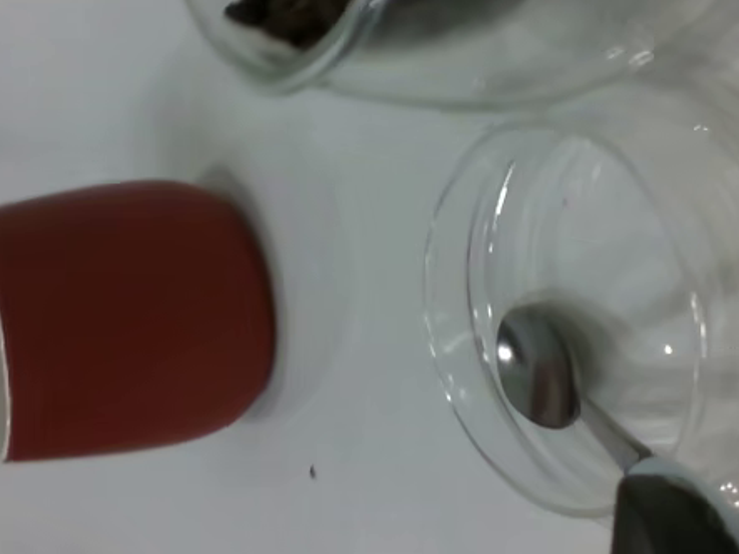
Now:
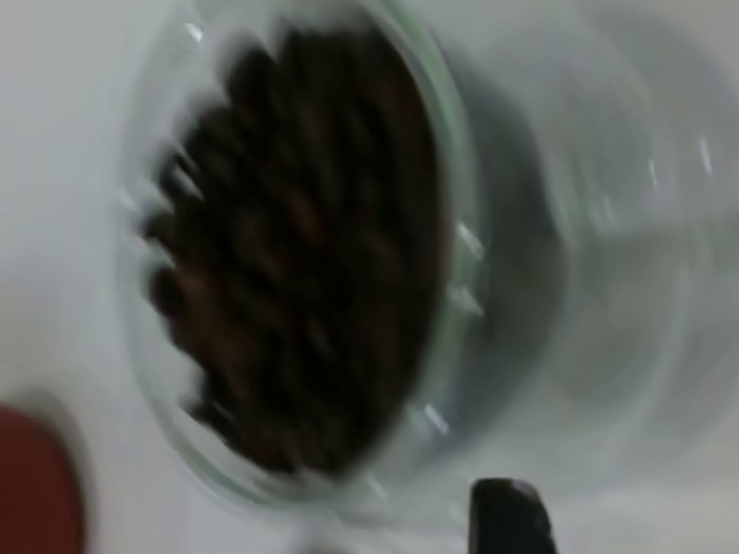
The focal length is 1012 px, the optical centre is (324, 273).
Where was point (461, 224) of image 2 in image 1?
out of view
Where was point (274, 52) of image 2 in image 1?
out of view
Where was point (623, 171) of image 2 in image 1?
out of view
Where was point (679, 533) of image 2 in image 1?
out of view
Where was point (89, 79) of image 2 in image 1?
out of view
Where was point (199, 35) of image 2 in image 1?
out of view
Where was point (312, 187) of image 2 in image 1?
out of view
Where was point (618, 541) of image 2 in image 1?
out of view
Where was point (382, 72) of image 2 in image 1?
out of view
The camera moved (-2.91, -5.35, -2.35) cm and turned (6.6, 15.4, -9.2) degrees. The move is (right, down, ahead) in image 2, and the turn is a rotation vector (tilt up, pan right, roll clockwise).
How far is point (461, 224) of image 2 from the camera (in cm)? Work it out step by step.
Match in image 1: out of view, so can't triangulate
Estimated depth: about 15.2 cm
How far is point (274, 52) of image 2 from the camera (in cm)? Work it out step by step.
Match in image 1: out of view, so can't triangulate
Estimated depth: about 18.1 cm
